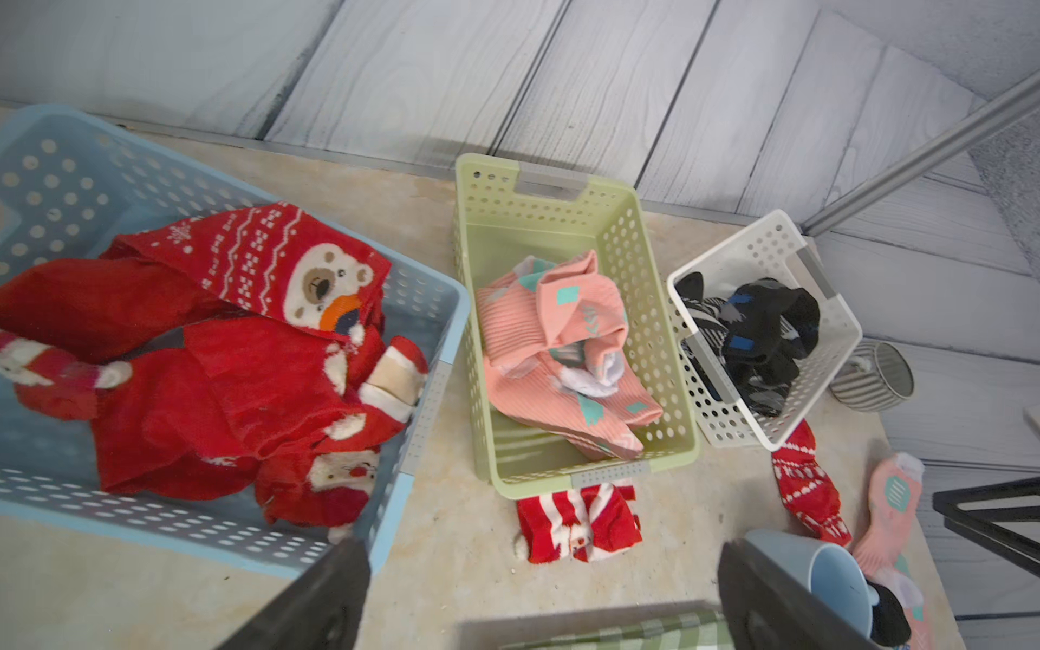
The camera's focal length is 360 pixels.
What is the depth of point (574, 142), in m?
0.446
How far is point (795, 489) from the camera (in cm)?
46.7
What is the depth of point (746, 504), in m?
0.450
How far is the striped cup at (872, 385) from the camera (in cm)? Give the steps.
Physical size ≈ 10.9 cm
Edges: (854, 410), (899, 351)
Apparent size = √((899 − 854)² + (410 − 351)²) = 74 px
Distance from the camera = focal length × physical size / apparent size = 360 × 10.9 / 74 = 53.0 cm
